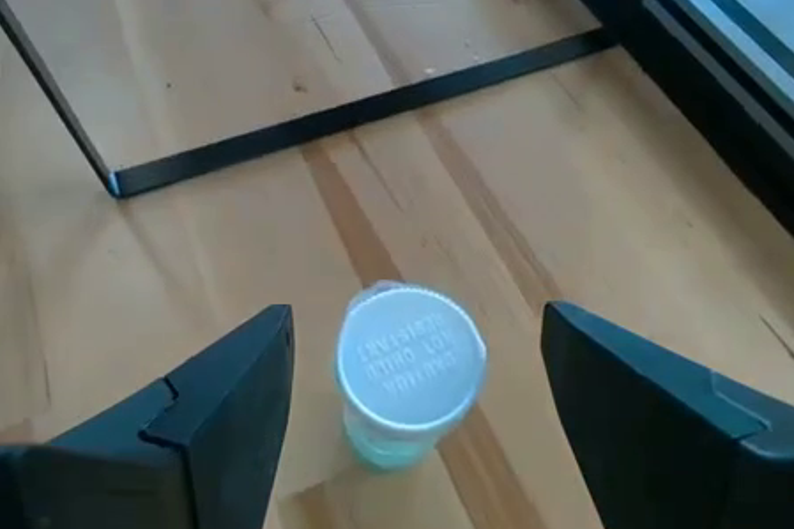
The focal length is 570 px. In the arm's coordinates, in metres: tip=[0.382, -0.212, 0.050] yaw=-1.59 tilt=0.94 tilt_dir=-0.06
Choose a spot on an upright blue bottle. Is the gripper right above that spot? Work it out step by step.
Upright blue bottle: pixel (405, 372)
Spot straight below the gripper: (430, 324)
Offset right in the image ≈ -0.006 m
Offset up in the image ≈ -0.012 m
Image right, in the arm's axes = (cos(yaw), sin(yaw)) = (cos(-1.59), sin(-1.59)) = (-0.019, -1.000)
Image up, in the arm's axes = (-sin(yaw), cos(yaw)) = (1.000, -0.019)
Move = offset right · image right + offset up · image up = -0.006 · (-0.019, -1.000) + (-0.012) · (1.000, -0.019) = (-0.012, 0.006) m
Target = tip + move = (0.382, -0.212) + (-0.012, 0.006) = (0.370, -0.206) m
Length of the move = √((-0.012)² + 0.006²) = 0.013 m
Lined up (within 0.02 m)? 0.013 < 0.02, so yes
